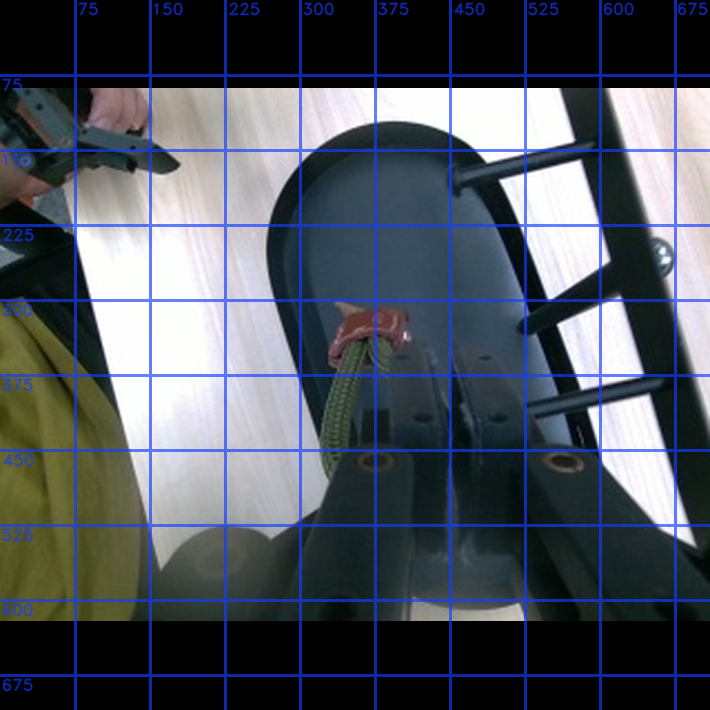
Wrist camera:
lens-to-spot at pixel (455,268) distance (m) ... 0.308
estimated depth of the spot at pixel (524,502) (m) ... 0.070
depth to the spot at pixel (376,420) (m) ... 0.090
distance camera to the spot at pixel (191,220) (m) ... 0.339
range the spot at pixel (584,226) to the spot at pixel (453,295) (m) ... 0.095
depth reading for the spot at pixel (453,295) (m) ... 0.308
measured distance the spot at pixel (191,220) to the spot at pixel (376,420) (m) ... 0.293
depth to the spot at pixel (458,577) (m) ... 0.295
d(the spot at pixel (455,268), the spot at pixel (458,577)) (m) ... 0.195
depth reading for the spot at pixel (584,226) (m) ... 0.297
